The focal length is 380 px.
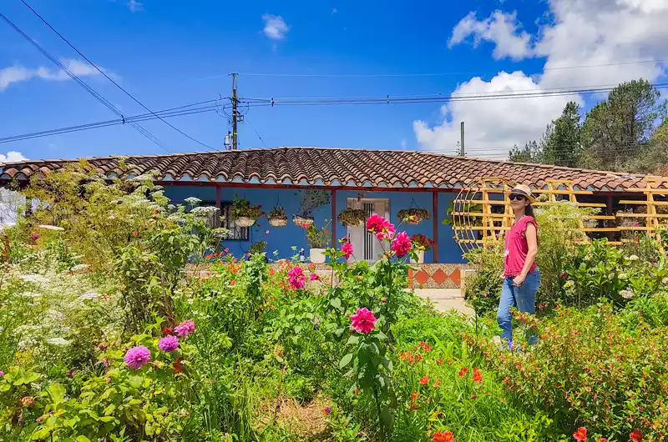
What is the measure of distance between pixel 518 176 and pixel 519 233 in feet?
26.5

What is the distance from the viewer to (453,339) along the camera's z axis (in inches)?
145

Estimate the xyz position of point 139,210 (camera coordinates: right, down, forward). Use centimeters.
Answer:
(-161, -9, 314)

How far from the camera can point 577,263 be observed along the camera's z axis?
5242 millimetres

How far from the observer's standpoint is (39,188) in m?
6.61

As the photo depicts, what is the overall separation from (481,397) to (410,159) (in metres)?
11.4

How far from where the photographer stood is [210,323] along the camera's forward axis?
3225mm

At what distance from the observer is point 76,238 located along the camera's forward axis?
3.42 meters

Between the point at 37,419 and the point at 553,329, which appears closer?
the point at 37,419

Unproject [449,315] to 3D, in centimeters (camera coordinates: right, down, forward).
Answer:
(143, 117, 471)

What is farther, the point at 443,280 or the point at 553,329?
the point at 443,280

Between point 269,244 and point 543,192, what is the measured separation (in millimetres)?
6833

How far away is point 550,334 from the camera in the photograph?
241 centimetres

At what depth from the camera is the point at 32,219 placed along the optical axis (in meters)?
6.46

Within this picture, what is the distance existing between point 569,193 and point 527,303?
252 inches

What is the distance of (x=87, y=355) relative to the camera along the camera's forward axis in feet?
9.23

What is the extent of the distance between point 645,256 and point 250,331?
6.44 meters

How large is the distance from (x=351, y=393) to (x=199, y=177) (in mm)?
7747

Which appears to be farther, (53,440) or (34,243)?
(34,243)

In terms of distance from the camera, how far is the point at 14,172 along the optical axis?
8.38 meters

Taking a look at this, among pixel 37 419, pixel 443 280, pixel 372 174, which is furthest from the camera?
pixel 372 174

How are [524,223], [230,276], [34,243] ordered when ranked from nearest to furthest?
[524,223] → [230,276] → [34,243]

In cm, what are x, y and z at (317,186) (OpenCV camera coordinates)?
(-40, -86, 945)
